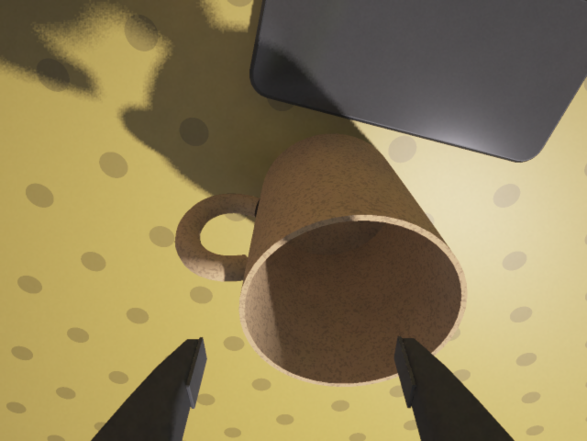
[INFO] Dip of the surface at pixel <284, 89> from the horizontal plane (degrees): 0
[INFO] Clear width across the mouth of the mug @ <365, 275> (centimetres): 7.6
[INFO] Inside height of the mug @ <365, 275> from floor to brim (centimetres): 8.7
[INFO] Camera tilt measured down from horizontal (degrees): 60
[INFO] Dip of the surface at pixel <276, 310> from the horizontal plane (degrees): 89
